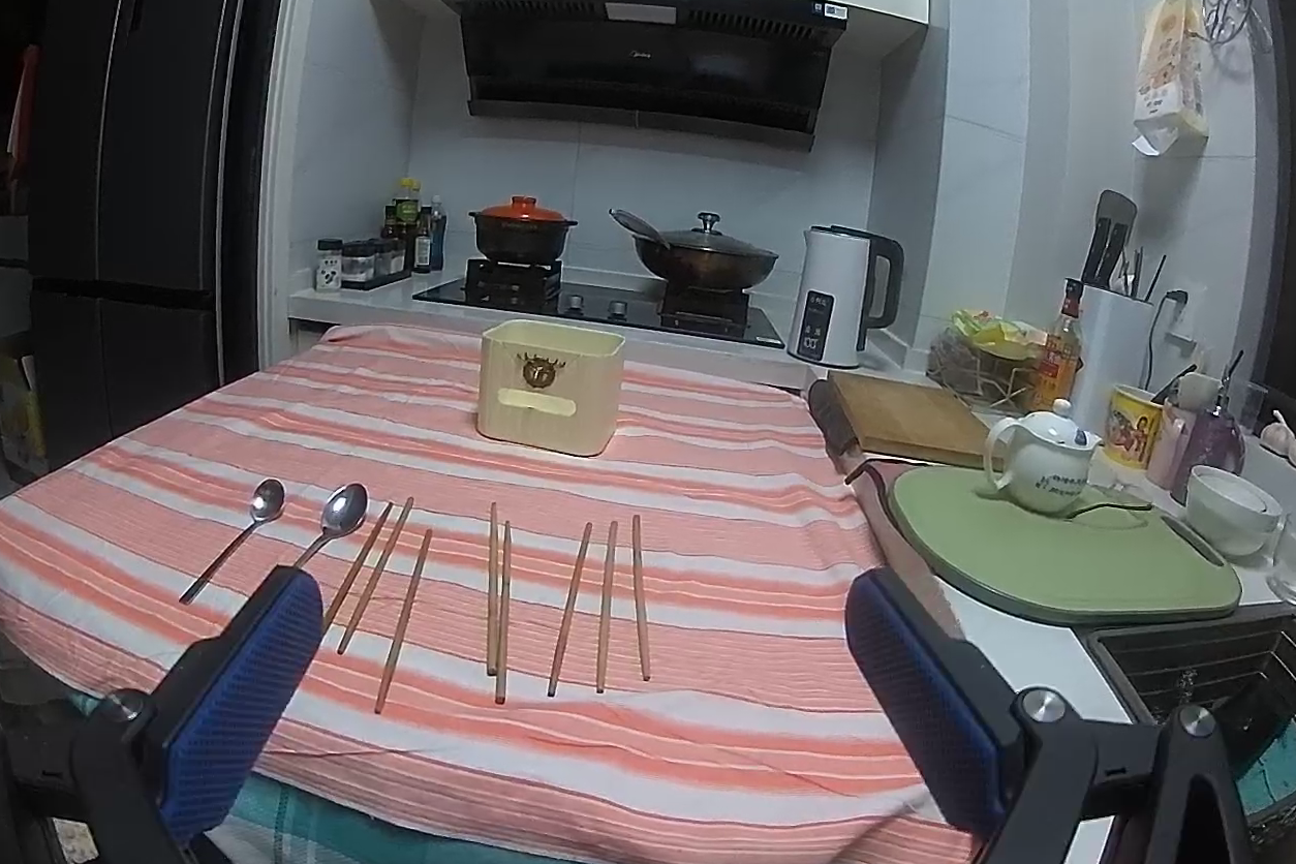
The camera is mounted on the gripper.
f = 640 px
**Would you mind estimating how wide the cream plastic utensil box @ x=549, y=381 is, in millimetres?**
169

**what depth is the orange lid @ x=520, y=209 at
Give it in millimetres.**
1394

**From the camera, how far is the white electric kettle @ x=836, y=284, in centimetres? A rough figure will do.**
104

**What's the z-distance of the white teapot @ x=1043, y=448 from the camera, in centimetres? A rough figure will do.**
50

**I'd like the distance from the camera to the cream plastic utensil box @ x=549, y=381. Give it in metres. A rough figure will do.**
0.74

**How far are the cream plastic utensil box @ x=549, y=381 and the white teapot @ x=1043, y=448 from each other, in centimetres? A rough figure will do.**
55

